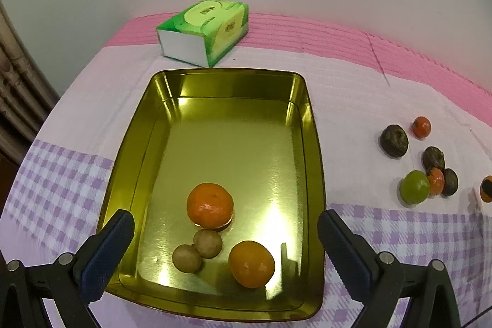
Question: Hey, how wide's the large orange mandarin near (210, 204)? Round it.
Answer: Approx. 4 centimeters

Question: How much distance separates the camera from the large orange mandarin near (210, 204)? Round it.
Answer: Approx. 17 centimeters

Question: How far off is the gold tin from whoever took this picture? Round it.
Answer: Approx. 25 centimeters

